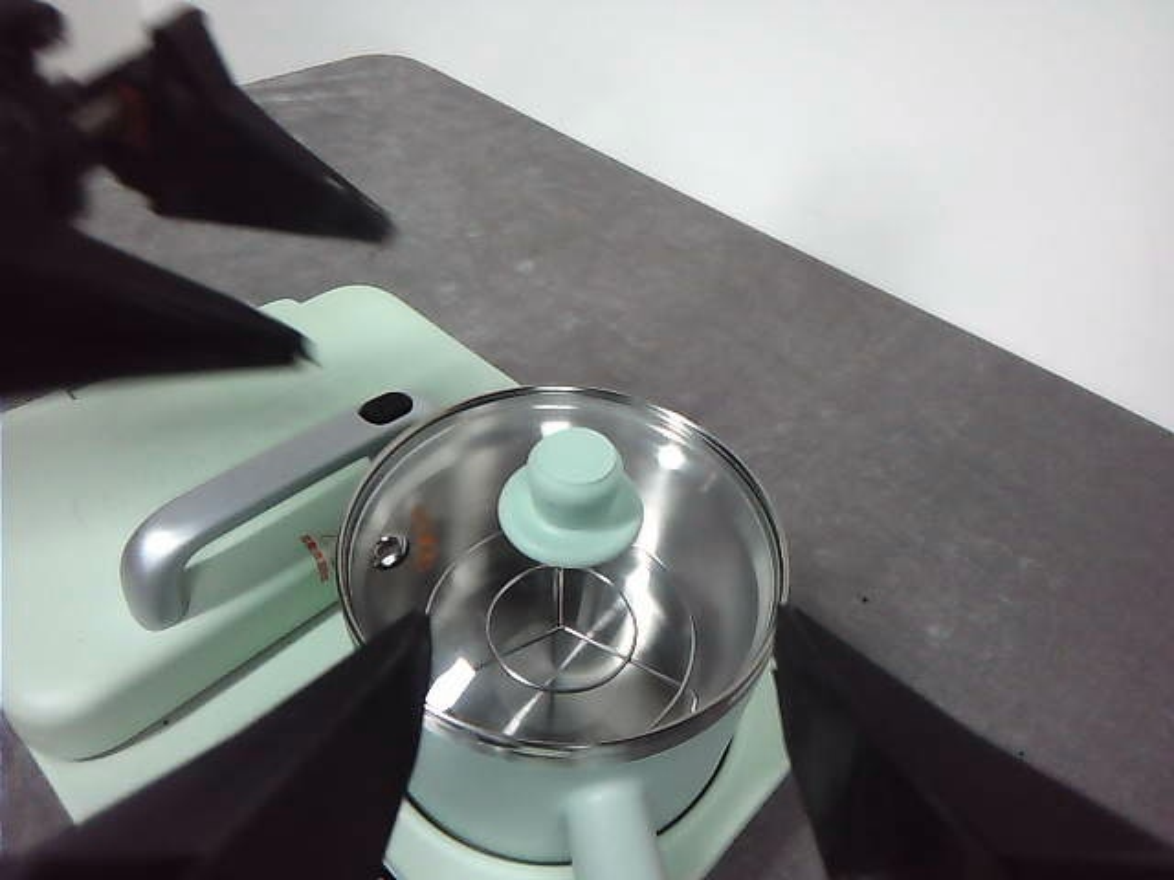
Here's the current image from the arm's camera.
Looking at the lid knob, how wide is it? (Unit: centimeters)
4

